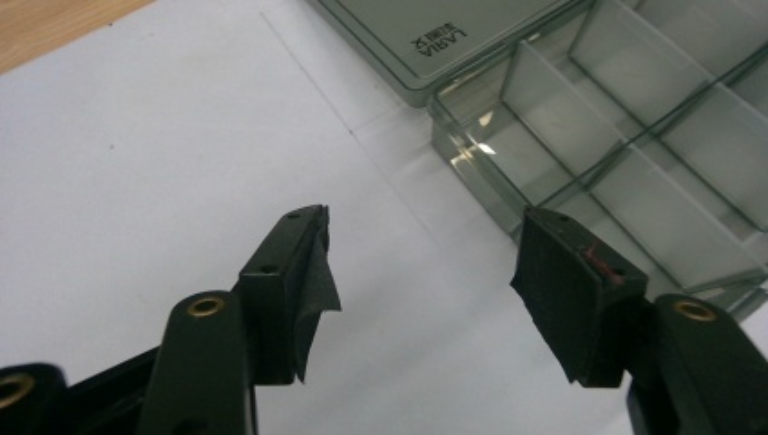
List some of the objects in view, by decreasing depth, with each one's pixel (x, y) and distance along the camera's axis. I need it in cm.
- gray plastic lid: [413, 44]; 20.2 cm
- clear plastic compartment box: [645, 124]; 19.7 cm

